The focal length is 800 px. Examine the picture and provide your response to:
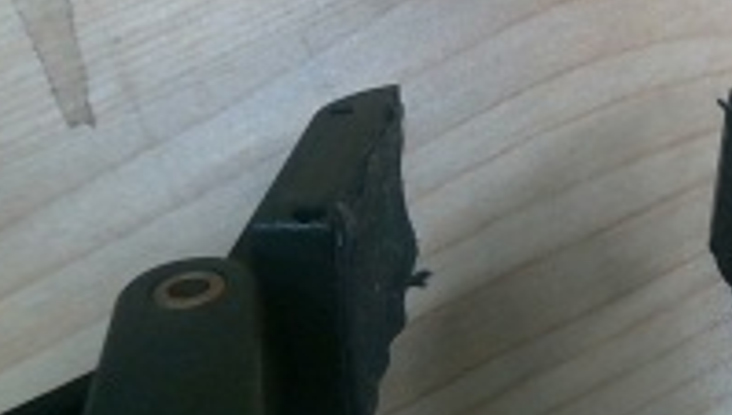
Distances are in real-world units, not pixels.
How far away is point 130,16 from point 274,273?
8.5 centimetres

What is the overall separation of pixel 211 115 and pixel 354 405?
0.238 feet

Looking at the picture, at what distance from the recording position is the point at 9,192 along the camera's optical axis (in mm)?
144

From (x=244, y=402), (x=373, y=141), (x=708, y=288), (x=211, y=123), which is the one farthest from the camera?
(x=211, y=123)

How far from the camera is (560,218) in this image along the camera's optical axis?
12.5 centimetres

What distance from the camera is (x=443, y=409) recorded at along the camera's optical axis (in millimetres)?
125

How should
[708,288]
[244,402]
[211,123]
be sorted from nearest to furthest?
1. [244,402]
2. [708,288]
3. [211,123]

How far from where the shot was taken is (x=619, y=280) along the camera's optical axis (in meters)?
0.122

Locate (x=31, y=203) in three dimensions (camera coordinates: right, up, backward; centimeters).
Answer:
(-5.5, 0.1, -14.3)

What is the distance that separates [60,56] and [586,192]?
0.094 m

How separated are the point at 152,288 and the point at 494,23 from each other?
0.261 feet

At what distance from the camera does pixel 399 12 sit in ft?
0.444

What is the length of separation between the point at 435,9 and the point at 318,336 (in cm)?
7.4

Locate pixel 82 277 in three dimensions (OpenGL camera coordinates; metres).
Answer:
(-0.045, -0.011, -0.139)

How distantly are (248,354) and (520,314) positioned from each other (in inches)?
2.66

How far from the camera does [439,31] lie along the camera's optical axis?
5.25 inches

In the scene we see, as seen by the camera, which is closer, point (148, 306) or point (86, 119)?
point (148, 306)

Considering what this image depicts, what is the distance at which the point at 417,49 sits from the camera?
134 millimetres

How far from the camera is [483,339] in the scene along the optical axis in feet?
0.410

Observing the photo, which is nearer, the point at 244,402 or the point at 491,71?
the point at 244,402

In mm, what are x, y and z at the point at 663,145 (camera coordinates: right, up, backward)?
(48, 10, -123)

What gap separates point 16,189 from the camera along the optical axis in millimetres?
144

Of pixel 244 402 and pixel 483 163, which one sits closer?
pixel 244 402
